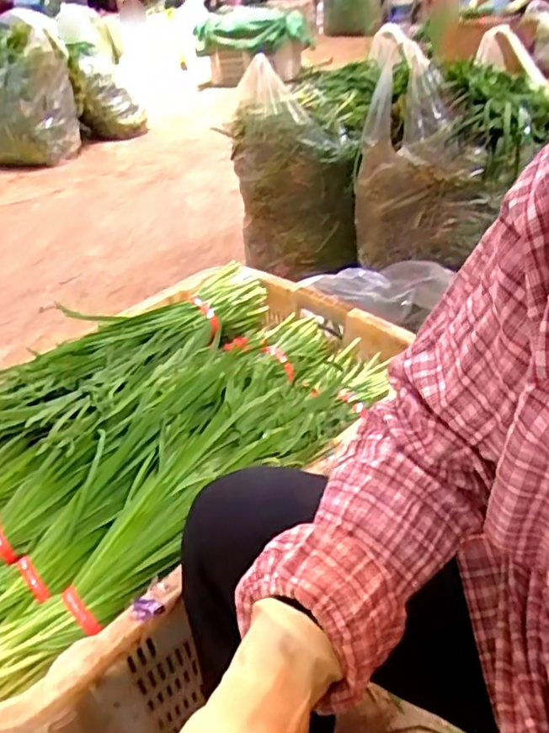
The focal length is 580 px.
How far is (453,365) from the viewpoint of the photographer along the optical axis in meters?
0.35

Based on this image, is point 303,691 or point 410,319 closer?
point 303,691

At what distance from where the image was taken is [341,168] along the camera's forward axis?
51.97 inches

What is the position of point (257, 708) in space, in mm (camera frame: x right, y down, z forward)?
(-9, 173, 293)

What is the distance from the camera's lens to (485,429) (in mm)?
334

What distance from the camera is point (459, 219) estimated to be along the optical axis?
1112 mm

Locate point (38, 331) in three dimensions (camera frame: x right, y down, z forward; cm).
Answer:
(-62.9, -9.3, 154.1)

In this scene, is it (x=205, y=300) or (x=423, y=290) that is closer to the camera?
(x=205, y=300)

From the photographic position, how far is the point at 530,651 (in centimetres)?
37.4

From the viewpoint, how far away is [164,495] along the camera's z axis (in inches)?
23.92

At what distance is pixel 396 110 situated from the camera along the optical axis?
1104 millimetres

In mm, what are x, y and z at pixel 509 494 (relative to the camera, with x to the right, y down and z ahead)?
(126, 69, 310)

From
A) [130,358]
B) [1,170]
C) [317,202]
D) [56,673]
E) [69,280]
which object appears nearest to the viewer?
[56,673]

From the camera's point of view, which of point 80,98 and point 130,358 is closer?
point 130,358

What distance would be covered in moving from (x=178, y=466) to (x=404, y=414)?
0.31m

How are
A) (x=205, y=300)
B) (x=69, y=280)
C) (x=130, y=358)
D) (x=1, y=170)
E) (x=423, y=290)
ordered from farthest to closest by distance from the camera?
(x=1, y=170)
(x=69, y=280)
(x=423, y=290)
(x=205, y=300)
(x=130, y=358)

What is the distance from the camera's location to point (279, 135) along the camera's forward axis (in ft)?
4.21

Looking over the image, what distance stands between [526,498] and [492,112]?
3.053 feet

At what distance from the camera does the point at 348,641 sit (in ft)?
1.05

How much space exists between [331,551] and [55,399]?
0.50 m

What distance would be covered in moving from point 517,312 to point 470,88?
0.92 meters

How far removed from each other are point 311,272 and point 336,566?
1186 mm

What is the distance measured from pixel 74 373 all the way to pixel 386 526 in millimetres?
540
